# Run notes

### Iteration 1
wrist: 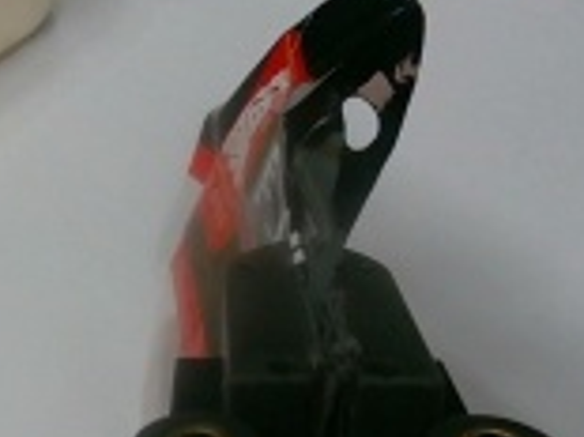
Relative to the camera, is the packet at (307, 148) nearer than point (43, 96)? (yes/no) yes

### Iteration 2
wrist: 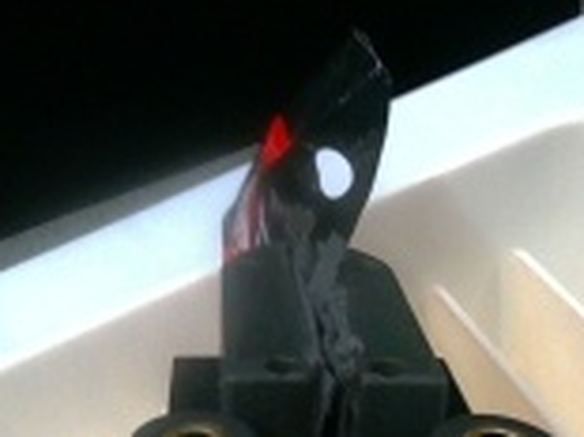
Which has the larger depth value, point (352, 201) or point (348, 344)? Point (352, 201), by depth.
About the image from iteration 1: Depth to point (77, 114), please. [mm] Looks like 345 mm.
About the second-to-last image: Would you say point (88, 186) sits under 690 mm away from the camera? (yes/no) yes

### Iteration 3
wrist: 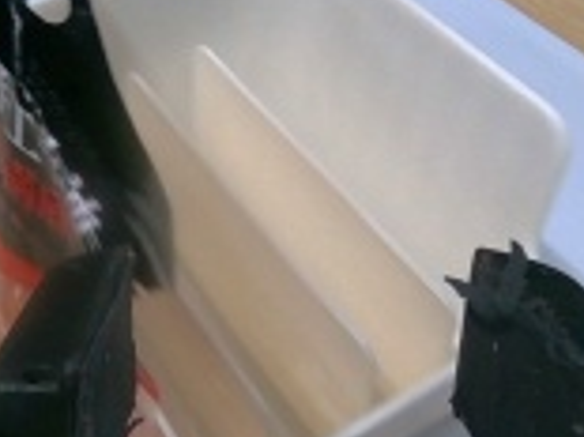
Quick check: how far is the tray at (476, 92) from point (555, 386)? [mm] Around 147 mm, point to point.
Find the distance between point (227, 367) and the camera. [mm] Approximately 246 mm.
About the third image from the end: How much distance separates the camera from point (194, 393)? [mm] 90 mm or so.
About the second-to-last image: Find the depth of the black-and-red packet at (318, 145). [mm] That's 120 mm.
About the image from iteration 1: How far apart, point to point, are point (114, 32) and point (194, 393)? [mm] Approximately 312 mm.
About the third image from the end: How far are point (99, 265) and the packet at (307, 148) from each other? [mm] ~193 mm
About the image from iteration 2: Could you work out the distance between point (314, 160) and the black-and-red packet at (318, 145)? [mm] Best guess: 2 mm.
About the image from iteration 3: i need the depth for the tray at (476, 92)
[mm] Its depth is about 219 mm.
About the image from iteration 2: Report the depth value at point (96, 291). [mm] The depth is 358 mm.
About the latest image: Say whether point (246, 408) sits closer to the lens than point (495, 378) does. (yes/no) no
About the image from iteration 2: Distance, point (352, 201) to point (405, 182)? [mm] 100 mm
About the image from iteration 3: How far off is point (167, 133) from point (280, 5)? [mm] approx 55 mm
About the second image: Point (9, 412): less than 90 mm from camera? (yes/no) no
